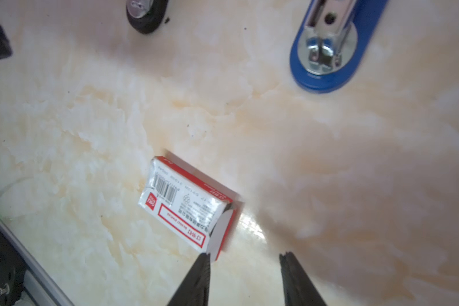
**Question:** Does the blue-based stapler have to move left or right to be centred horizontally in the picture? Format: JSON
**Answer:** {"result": "left"}

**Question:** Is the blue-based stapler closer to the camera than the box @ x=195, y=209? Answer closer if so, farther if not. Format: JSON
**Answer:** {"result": "closer"}

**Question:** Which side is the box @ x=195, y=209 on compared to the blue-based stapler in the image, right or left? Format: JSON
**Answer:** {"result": "left"}

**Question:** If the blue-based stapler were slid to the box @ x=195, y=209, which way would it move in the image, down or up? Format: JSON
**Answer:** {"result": "down"}

